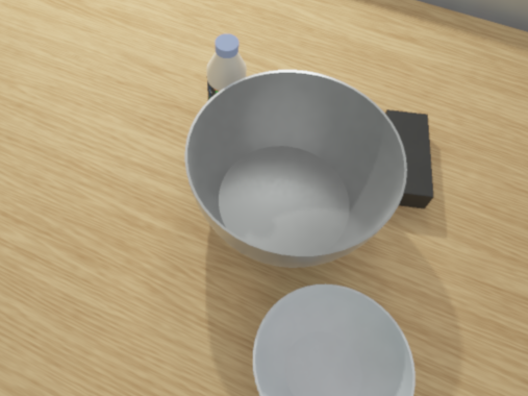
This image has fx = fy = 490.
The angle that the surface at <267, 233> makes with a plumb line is 90 deg.
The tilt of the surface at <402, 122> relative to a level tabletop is 0 deg.
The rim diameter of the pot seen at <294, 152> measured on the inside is 25.0 centimetres.
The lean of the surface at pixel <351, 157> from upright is 24 deg.
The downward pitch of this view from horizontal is 61 deg.
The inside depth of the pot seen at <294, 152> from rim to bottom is 11.7 centimetres.
